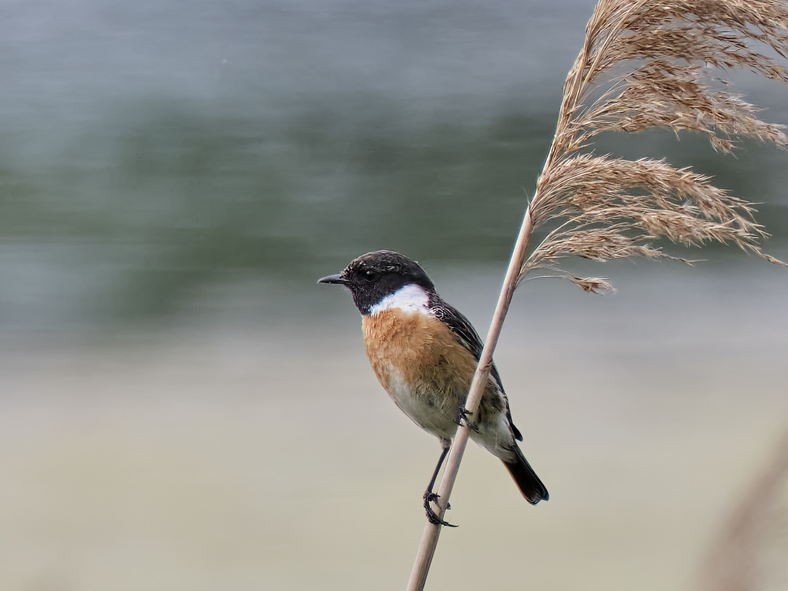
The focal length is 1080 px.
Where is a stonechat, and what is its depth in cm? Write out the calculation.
Position in the image: (430, 362)
Edge pixels: (360, 256), (530, 503)
Span in the image = √((530 - 360)² + (503 - 256)²) = 300 px
Physical span ≈ 11.5 cm
Distance from the camera = focal length · physical span / span in the image = 1080 · 11.5 / 300 = 41.4 cm
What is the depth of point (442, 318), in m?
0.420
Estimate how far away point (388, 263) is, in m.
0.408
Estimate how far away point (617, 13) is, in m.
0.329
